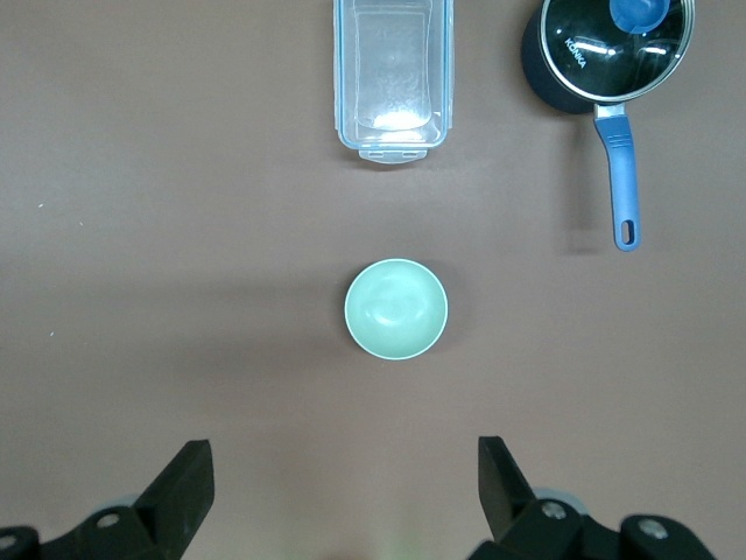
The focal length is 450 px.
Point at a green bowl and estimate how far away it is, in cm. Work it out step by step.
Pixel: (398, 302)
Edges: (345, 309), (447, 309)
Span in the image = 447 - 345 = 102 px
True span ≈ 13.7 cm
Distance = focal length · true span / span in the image = 450 · 13.7 / 102 = 60.4 cm
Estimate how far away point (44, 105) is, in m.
0.601
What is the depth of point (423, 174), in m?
0.615
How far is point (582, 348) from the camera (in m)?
0.649
